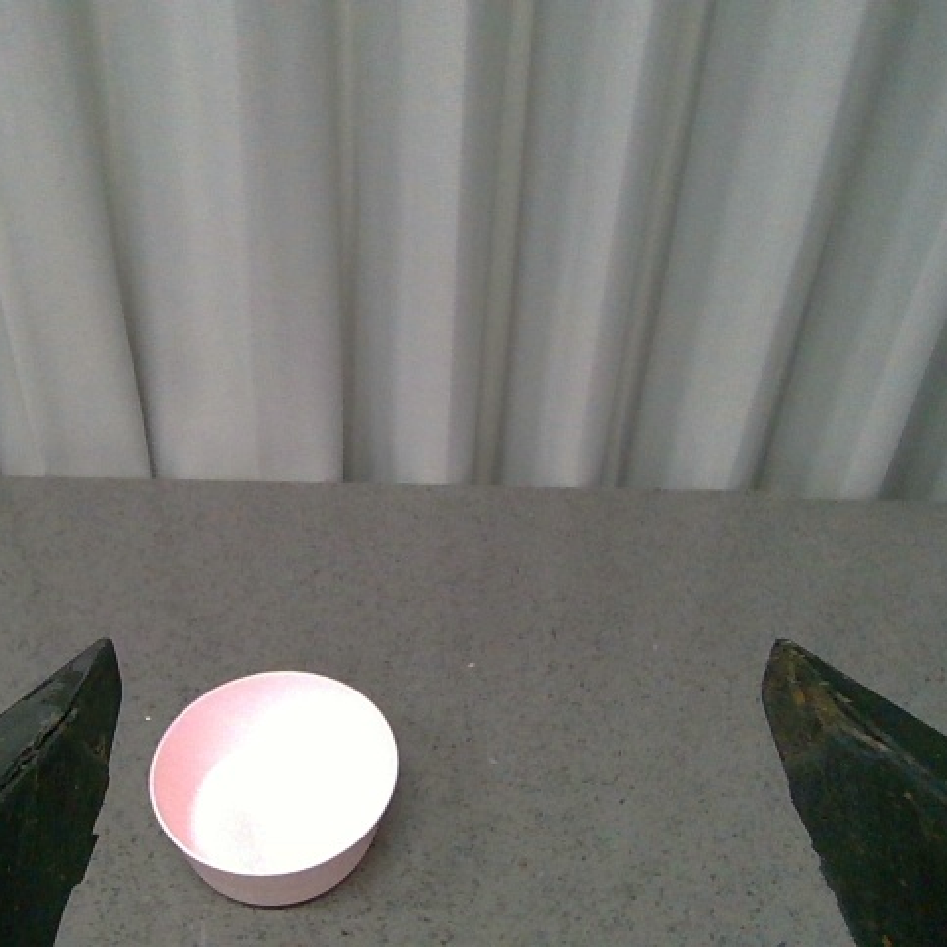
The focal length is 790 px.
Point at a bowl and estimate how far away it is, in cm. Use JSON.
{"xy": [275, 768], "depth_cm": 42.3}
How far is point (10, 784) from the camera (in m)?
0.074
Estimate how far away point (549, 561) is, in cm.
60.6
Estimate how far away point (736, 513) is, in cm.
66.6
